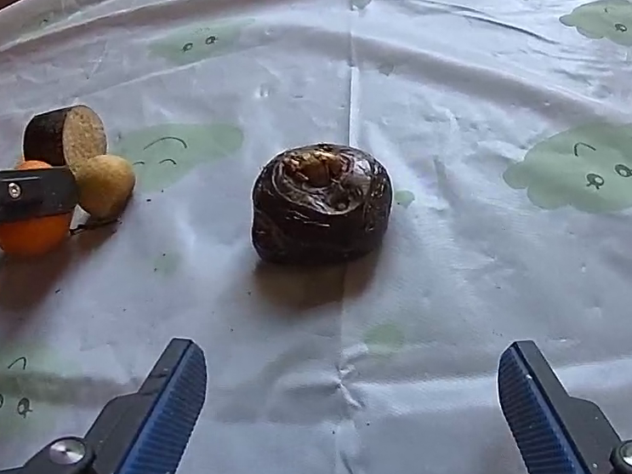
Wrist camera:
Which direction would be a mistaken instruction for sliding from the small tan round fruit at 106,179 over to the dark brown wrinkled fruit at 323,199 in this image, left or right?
Left.
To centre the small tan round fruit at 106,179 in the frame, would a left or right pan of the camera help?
Left.
